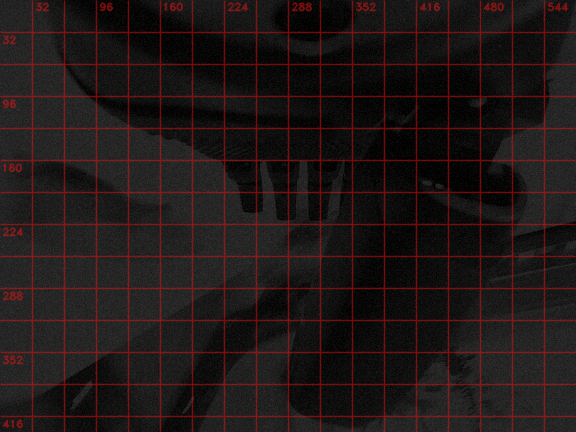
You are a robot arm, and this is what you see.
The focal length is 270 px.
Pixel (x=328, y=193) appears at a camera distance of 6.2 in.
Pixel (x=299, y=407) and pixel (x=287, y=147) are 4.3 in apart.
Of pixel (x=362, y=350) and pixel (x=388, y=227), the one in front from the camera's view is pixel (x=388, y=227).
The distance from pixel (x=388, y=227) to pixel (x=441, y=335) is 1.6 in.
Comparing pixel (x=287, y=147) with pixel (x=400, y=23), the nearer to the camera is pixel (x=400, y=23).
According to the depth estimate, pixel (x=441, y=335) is 3.1 in from the camera.
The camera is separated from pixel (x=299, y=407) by 4.6 in.
